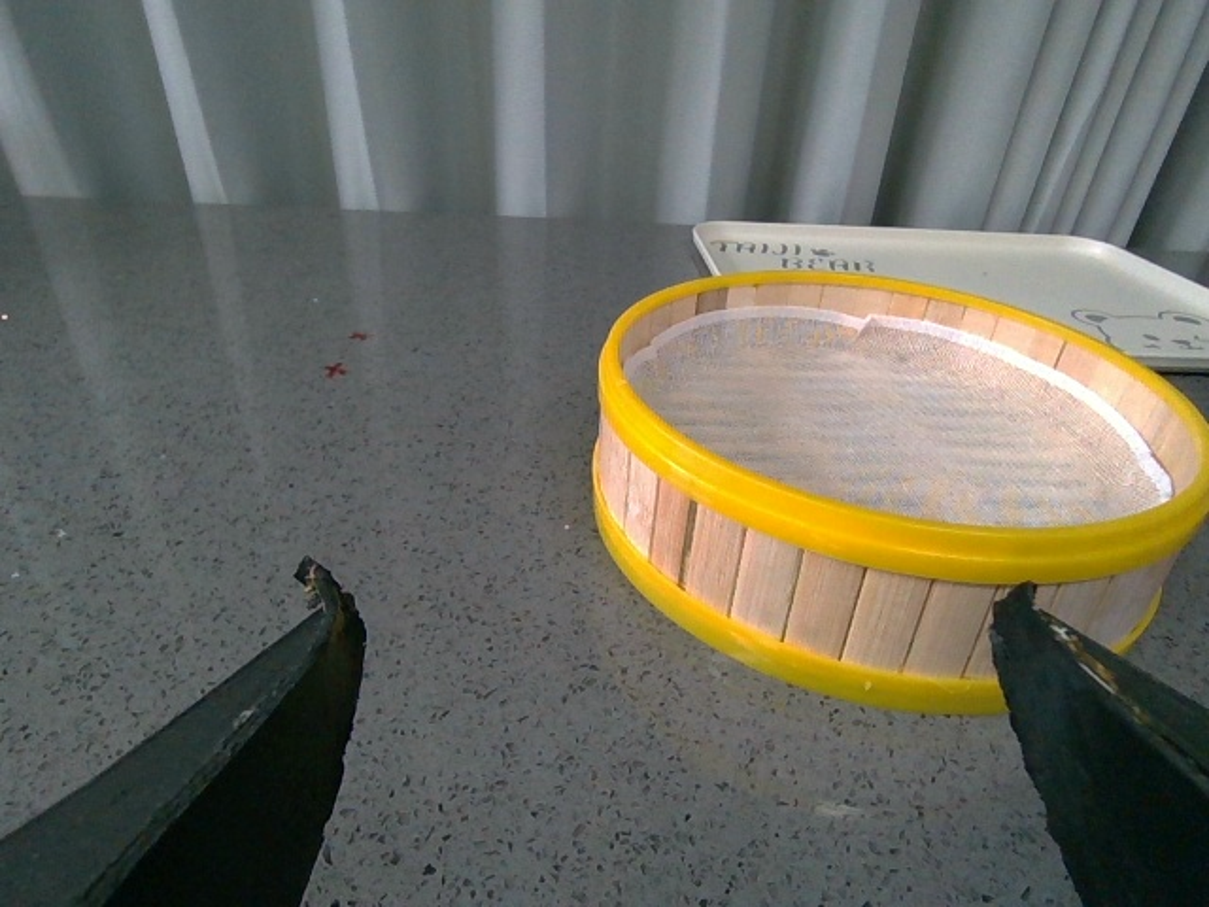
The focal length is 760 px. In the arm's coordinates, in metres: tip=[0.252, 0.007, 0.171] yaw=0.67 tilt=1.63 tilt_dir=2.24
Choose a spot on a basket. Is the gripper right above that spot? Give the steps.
Basket: pixel (845, 596)
Where the gripper would land: below the image
Gap right in the image ≈ 0.063 m
Gap up in the image ≈ 0.096 m
Image right, in the arm's axes = (cos(yaw), sin(yaw)) = (cos(0.67), sin(0.67)) = (0.784, 0.621)
Image up, in the arm's axes = (-sin(yaw), cos(yaw)) = (-0.621, 0.784)
Move = gap right × image right + gap up × image up = 0.063 × (0.784, 0.621) + 0.096 × (-0.621, 0.784) = (-0.010, 0.114) m
Target = tip + move = (0.252, 0.007) + (-0.010, 0.114) = (0.242, 0.121) m
Length of the move = √((-0.010)² + 0.114²) = 0.114 m
Lined up (within 0.02 m)? 0.114 ≥ 0.02, so no
